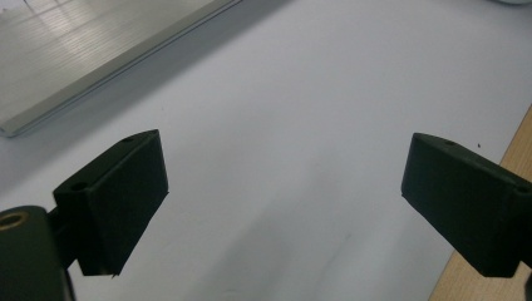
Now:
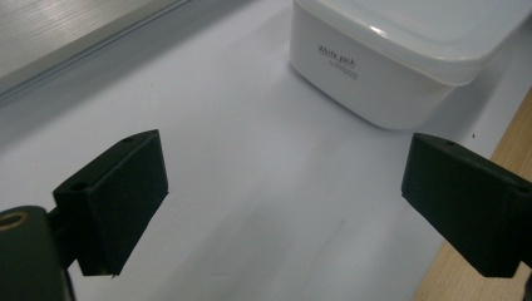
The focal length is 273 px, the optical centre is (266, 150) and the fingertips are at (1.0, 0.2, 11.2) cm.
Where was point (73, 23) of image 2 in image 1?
[91, 55]
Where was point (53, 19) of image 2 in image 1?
[73, 52]
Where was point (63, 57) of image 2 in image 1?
[83, 86]
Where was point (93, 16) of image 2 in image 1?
[109, 48]
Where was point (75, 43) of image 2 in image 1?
[94, 73]
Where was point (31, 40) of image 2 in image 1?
[54, 73]
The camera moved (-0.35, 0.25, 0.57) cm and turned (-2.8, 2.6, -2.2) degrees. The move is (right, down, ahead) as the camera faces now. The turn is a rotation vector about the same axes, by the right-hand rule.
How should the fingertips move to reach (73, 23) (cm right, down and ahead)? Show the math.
Same point in image 1: (91, 55)
Lens distortion: small
Corrected for the turn = (91, 55) rotated by (2.8, -2.6, 2.2) degrees = (74, 29)
Shift in y = 29 - 23 = 6 px, too small to triangulate
Depth ≈ 20.3 cm
Right of the camera ≈ -14.5 cm
Down from the camera ≈ -9.6 cm
From the fingertips = (right, down, depth) - fingertips = (-14.5, -9.6, 20.3) - (1.0, 0.2, 11.2) = (-15.5, -9.8, 9.1) cm
Between the fingers? no
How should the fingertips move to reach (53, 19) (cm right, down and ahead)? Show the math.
Same point in image 1: (73, 52)
Lens distortion: small
Corrected for the turn = (73, 52) rotated by (2.8, -2.6, 2.2) degrees = (54, 25)
Shift in y = 25 - 19 = 6 px, too small to triangulate
Depth ≈ 20.5 cm
Right of the camera ≈ -16.1 cm
Down from the camera ≈ -10.0 cm
From the fingertips = (right, down, depth) - fingertips = (-16.1, -10.0, 20.5) - (1.0, 0.2, 11.2) = (-17.1, -10.2, 9.3) cm
Between the fingers? no
